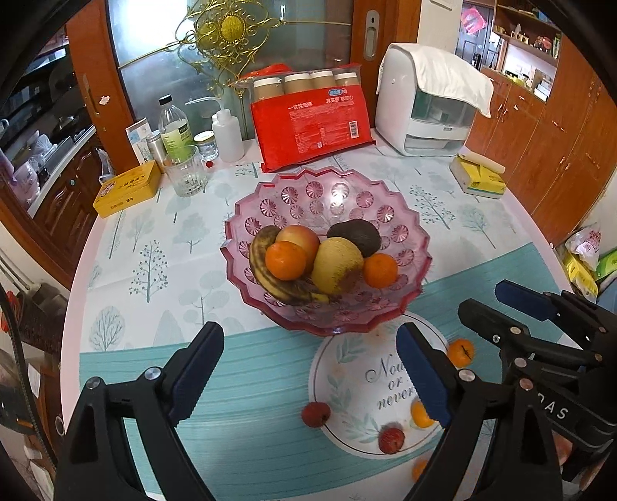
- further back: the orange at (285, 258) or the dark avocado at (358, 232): The dark avocado
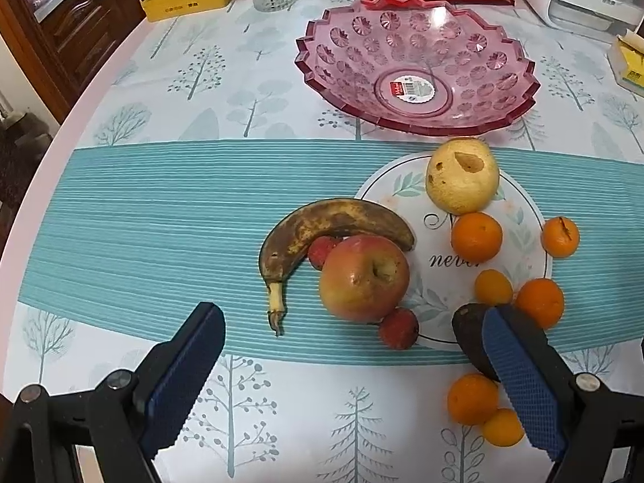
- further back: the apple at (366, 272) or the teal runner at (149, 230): The teal runner
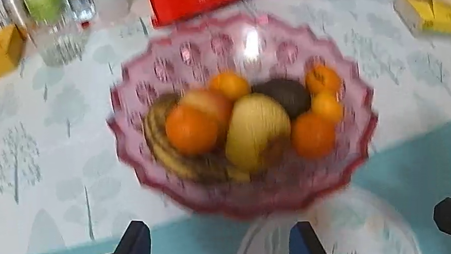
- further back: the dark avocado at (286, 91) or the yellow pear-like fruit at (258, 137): The dark avocado
